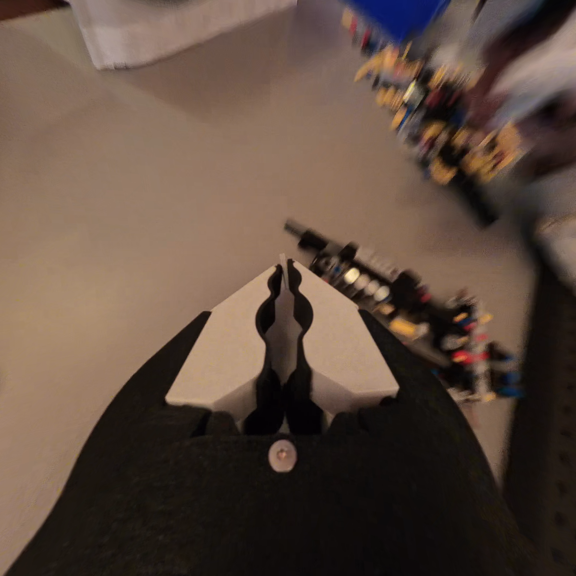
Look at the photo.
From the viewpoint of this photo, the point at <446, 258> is 250 millimetres away.
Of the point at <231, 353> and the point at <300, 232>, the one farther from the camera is the point at <300, 232>.
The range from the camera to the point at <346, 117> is 263 millimetres.
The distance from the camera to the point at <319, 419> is 154 millimetres.
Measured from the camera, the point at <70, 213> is 147 millimetres away.
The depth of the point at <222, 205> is 183 millimetres.
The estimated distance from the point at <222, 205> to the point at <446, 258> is 226 millimetres.
